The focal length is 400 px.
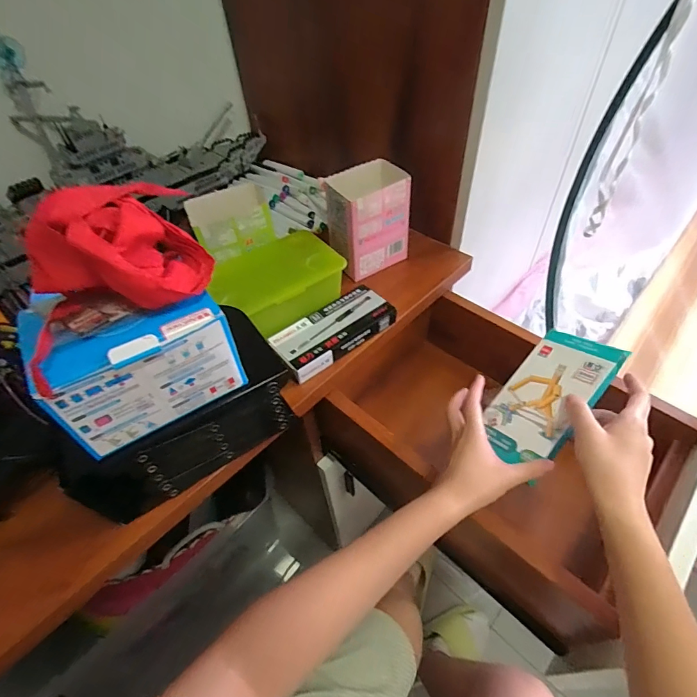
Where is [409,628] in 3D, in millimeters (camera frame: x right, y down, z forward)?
(92, 428, 605)

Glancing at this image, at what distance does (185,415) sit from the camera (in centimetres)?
33.5

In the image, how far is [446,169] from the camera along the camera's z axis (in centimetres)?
55.9

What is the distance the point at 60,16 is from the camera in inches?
20.35

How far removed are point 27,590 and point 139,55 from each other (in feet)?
2.430

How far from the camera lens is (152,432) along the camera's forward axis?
1.069 ft

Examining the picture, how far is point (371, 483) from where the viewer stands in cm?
62.8

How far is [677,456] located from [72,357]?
62.1 cm

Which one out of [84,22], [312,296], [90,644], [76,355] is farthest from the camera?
[90,644]

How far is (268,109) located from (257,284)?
496 mm

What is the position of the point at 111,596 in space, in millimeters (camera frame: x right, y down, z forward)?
(-418, 437, 698)

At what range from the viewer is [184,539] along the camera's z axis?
720 mm

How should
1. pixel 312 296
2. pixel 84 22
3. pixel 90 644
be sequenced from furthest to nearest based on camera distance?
1. pixel 90 644
2. pixel 84 22
3. pixel 312 296

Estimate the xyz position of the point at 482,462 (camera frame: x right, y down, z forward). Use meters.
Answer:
(0.126, 0.108, 0.374)

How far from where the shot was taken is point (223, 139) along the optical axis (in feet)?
2.552

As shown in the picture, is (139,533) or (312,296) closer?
(139,533)

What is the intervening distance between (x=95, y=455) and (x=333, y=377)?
25.2 centimetres

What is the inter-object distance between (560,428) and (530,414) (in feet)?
0.108

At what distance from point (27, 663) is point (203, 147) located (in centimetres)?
89.7

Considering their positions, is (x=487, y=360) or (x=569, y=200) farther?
(x=487, y=360)

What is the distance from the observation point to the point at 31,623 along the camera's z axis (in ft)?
1.052

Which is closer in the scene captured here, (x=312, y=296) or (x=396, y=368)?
(x=312, y=296)

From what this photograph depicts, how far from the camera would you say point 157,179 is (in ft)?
2.230
